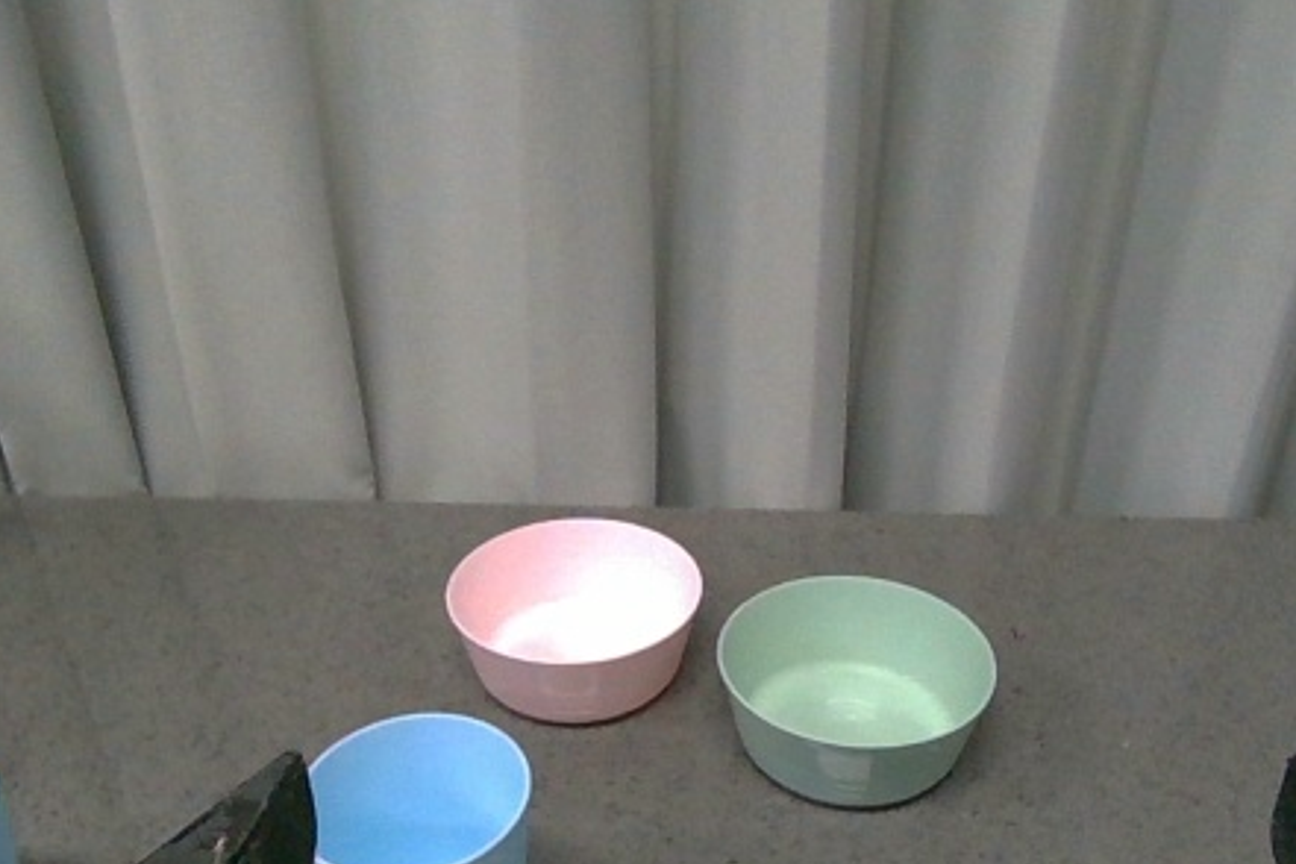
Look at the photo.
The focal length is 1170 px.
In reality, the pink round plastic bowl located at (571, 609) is 11.2 centimeters wide.
